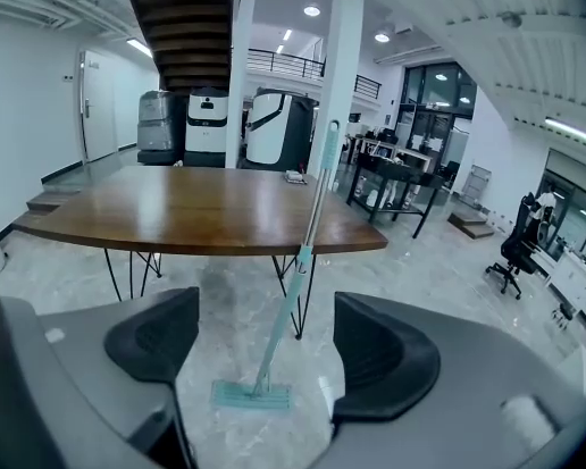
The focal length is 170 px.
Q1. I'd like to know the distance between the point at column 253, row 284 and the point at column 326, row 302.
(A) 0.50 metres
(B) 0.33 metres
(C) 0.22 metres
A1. A

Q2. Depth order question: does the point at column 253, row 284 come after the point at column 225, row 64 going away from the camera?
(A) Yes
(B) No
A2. B

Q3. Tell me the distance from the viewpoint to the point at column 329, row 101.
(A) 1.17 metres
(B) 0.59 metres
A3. A

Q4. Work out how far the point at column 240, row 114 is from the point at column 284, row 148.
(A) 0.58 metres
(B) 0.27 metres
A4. A

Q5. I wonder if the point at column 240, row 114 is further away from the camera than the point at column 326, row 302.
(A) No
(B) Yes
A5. B

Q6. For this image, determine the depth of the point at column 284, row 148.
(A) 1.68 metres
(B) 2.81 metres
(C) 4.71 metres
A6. A

